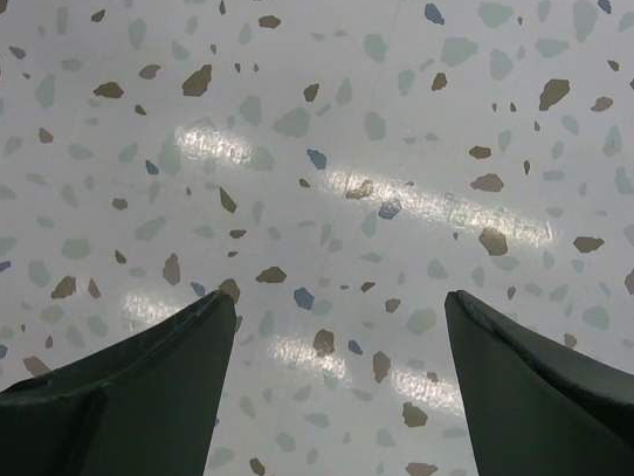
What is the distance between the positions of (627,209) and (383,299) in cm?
17.0

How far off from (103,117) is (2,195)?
0.283 feet

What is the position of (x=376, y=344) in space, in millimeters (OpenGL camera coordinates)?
(39, -71, -303)

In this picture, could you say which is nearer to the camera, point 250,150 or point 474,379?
point 474,379

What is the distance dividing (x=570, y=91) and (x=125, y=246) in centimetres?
30.7

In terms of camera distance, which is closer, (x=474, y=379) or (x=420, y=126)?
(x=474, y=379)

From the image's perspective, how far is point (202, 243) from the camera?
0.308m

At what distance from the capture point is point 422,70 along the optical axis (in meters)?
0.292

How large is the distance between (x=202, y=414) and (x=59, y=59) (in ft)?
0.934

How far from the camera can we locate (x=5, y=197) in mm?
315

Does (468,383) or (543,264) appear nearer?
(468,383)

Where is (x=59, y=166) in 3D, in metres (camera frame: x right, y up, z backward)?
(-0.170, 0.047, -0.312)

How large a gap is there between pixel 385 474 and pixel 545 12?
0.321 meters

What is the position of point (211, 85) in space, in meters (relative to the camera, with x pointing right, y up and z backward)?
(-0.068, 0.098, -0.302)

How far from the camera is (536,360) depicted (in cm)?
8.5

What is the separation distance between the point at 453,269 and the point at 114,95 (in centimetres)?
24.9

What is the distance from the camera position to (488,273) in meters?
0.296

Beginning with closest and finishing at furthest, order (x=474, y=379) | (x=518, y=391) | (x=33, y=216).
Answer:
(x=518, y=391), (x=474, y=379), (x=33, y=216)

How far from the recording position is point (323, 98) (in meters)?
0.298

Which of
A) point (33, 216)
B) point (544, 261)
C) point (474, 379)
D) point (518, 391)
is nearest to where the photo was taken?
point (518, 391)

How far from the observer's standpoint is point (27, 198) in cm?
31.4

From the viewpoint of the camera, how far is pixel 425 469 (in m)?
0.304

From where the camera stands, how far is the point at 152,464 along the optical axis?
0.089 metres
